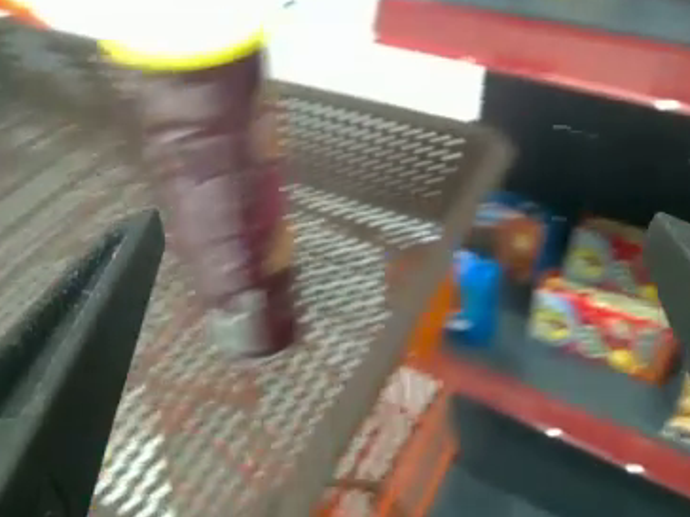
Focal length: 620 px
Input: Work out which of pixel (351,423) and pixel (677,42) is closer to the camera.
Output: It's pixel (351,423).
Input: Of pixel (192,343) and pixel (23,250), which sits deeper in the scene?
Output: Pixel (23,250) is further.
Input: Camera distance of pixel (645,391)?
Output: The camera is 70.6 centimetres from pixel (645,391).
